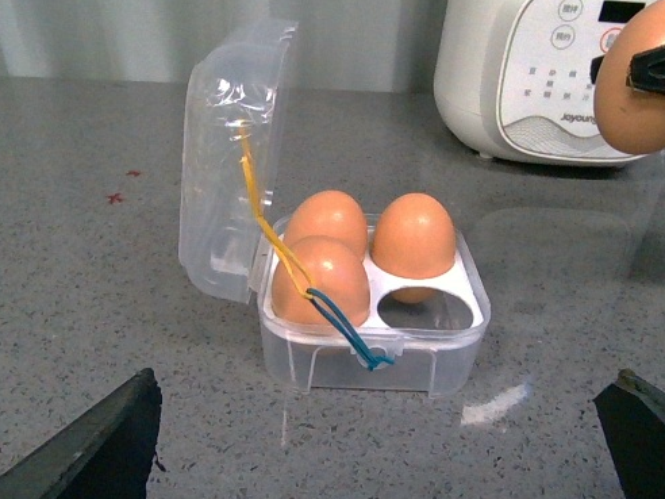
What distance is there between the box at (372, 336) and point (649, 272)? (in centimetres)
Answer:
Measured in 3D, the distance from the box at (372, 336) to point (649, 272) is 22.5 centimetres.
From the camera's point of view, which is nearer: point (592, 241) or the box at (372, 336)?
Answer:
The nearer to the camera, of point (592, 241) and the box at (372, 336), is the box at (372, 336).
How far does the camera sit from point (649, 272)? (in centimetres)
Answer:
Point (649, 272) lies at roughly 33.9 centimetres from the camera.
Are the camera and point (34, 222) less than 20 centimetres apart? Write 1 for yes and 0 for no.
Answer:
0
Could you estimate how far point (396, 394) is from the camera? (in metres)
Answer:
Point (396, 394) appears at a camera distance of 0.233 metres.
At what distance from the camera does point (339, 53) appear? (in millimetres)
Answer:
Looking through the camera, point (339, 53) is about 676 millimetres away.
